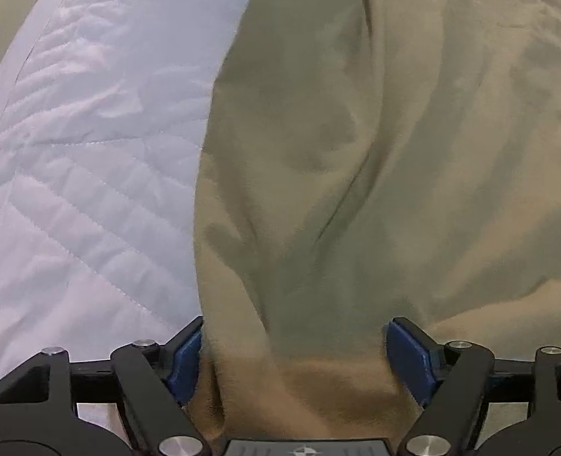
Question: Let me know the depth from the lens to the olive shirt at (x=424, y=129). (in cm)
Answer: Somewhere near 22.3 centimetres.

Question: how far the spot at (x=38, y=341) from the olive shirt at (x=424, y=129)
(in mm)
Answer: 227 millimetres or so.

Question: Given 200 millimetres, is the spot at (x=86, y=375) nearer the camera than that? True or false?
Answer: true

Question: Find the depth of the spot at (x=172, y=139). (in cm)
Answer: I'd estimate 20.9 centimetres.

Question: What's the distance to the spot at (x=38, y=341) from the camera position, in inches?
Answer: Its depth is about 6.4 inches.

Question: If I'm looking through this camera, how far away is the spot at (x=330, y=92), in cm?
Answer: That's 20.6 centimetres.

